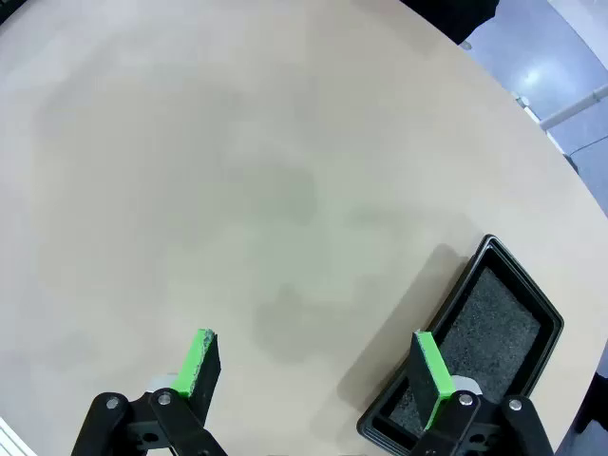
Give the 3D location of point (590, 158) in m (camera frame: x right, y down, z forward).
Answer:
(1.485, -0.407, 1.309)

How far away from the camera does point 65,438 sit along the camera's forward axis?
0.20m

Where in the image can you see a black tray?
[480, 328]

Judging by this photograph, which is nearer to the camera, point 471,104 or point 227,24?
point 227,24

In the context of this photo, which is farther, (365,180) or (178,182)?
(365,180)

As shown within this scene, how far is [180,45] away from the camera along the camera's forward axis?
268 mm

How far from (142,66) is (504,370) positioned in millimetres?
430

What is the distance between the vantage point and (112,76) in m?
0.25

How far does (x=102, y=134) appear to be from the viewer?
24.5 centimetres

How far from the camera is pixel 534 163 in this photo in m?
0.32

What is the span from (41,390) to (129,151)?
21.7 cm

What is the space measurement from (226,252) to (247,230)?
23 millimetres

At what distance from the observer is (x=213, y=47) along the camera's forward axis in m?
0.27

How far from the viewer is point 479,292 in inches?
10.49

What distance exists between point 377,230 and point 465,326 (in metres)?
0.11

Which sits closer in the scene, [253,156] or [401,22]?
[253,156]

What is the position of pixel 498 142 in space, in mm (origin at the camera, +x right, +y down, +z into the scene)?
(202, -99, 311)

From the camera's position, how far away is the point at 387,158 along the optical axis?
28.4cm
